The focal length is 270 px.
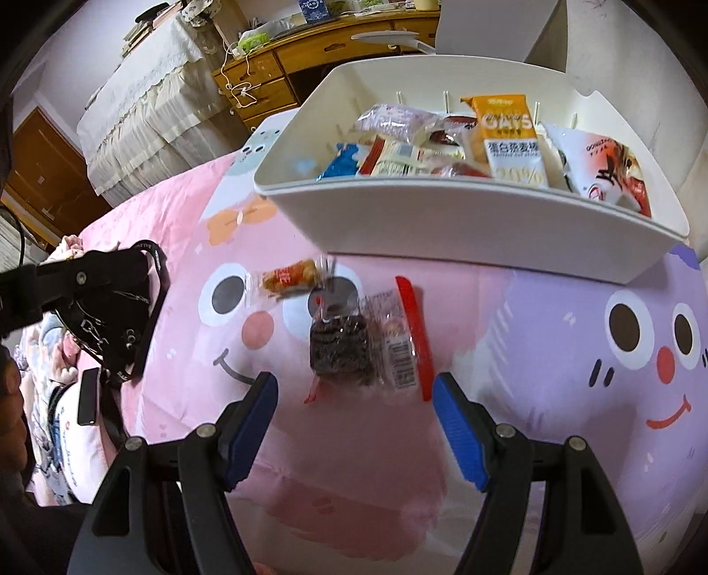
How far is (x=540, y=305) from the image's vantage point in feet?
0.534

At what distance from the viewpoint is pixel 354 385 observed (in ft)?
0.586

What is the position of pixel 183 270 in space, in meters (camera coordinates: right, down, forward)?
(-0.211, -0.042, 0.285)

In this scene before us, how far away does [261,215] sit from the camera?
0.905 ft

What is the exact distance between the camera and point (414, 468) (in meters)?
0.147

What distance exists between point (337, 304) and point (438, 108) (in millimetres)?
281

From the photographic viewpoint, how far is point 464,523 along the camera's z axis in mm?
121

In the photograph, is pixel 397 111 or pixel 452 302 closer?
pixel 452 302

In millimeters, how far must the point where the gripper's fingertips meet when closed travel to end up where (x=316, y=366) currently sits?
51

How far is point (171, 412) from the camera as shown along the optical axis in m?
0.212

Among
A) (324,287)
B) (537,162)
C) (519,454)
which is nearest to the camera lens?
(519,454)

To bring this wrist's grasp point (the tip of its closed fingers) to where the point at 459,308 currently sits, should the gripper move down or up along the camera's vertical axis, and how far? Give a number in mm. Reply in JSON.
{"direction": "up", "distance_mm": 34}

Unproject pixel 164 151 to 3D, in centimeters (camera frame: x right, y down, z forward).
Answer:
(-108.1, -86.9, 107.4)

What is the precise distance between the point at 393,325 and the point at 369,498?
12.2cm

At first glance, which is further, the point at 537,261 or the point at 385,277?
the point at 385,277

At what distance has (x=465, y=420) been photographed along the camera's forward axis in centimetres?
8.1

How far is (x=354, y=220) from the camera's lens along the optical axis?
0.553 ft

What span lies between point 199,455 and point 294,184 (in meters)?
0.142

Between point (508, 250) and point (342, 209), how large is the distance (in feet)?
0.366

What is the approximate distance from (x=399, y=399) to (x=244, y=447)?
11.4cm

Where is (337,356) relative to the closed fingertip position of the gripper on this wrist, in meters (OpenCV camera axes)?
(-0.012, -0.003, 0.043)

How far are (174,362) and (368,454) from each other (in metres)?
0.216

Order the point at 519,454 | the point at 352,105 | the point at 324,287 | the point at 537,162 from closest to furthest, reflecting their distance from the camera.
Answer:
1. the point at 519,454
2. the point at 537,162
3. the point at 324,287
4. the point at 352,105

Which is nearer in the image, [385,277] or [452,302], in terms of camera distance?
[452,302]

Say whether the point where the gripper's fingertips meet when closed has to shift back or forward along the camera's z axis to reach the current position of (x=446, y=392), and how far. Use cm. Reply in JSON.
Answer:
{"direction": "back", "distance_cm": 2.8}

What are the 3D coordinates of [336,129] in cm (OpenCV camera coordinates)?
(-2.0, -19.1, 25.2)

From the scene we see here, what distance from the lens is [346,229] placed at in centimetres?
18.1
